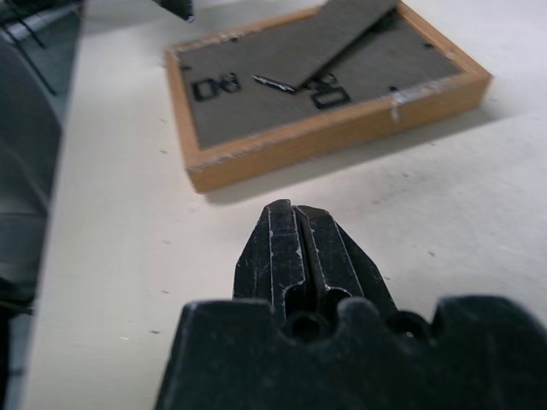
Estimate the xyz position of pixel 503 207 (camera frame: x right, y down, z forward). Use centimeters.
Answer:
(11.2, 0.1, 15.9)

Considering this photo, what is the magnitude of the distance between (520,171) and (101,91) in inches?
10.77

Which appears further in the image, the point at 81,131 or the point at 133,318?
the point at 81,131

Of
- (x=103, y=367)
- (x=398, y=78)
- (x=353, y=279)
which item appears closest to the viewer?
(x=353, y=279)

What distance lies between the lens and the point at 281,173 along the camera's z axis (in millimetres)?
185

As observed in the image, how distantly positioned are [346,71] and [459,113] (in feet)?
0.23

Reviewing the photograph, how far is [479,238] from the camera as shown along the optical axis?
0.15 metres

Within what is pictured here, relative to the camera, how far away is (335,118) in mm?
173

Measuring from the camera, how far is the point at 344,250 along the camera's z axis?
74 mm

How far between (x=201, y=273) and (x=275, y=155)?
0.07m

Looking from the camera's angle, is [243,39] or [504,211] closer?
[504,211]

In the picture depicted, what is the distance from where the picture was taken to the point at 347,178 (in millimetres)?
180

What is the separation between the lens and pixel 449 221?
158mm

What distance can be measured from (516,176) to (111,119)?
9.62 inches

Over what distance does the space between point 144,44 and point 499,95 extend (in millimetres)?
266

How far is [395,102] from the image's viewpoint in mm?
174

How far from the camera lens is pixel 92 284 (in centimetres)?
15.8

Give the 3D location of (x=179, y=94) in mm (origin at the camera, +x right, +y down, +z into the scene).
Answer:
(-54, -67, 203)

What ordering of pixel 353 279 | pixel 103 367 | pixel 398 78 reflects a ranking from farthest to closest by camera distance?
pixel 398 78 → pixel 103 367 → pixel 353 279

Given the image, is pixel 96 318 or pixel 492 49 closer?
pixel 96 318

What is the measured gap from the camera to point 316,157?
18.9 centimetres

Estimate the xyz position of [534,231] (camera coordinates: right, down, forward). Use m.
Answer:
(0.119, 0.012, 0.150)
